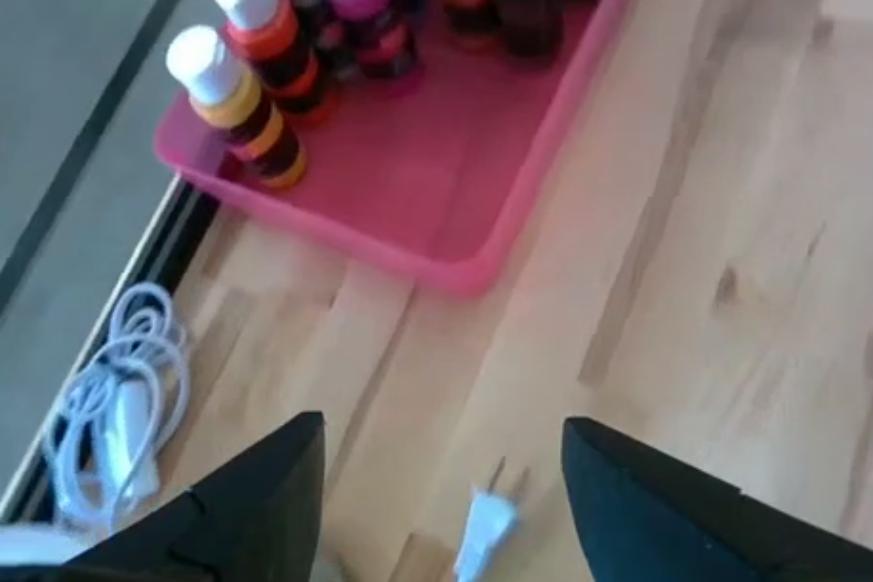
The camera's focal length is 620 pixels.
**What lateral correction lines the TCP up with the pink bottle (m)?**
0.017 m to the left

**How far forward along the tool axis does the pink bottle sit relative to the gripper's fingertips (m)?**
Roughly 0.247 m

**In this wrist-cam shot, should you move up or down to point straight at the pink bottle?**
Up

